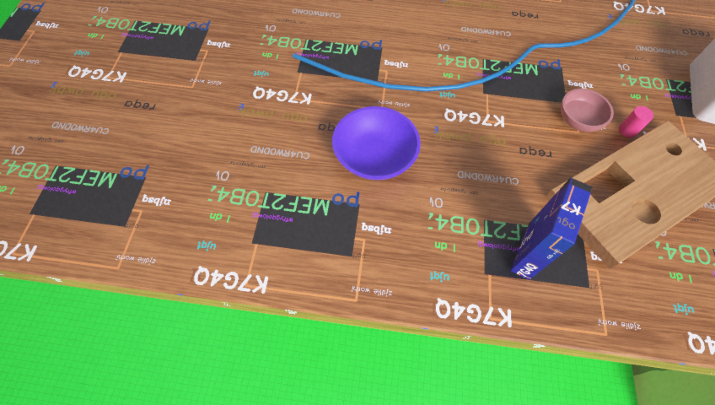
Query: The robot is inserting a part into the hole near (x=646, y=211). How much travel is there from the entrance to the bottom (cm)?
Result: 0.8
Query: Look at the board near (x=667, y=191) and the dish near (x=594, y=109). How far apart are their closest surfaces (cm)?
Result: 2.8
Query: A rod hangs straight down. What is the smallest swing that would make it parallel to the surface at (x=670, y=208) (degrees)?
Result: 90
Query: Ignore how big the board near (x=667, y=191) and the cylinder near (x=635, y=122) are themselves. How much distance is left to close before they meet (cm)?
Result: 0.6
